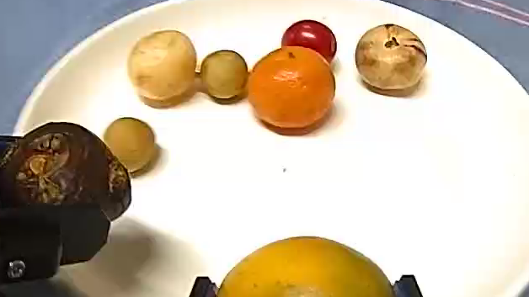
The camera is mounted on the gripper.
The orange located at (290, 87) is fixed in place; which horizontal direction should the white plate located at (444, 182) be shifted to reach it?
Answer: Left.
Is the width of the orange located at (290, 87) smaller than 20 mm? (Y/N)
Answer: N.
To end up at the red fruit located at (308, 34), should the white plate located at (444, 182) be nudged left or right?
Answer: Left.
Vertically in the frame, which direction is the white plate located at (444, 182) from the orange located at (290, 87): down or up?
Answer: Down.
The red fruit located at (308, 34) is the goal: which vertical direction on screen gets the orange located at (290, 87) there?
Answer: Up.
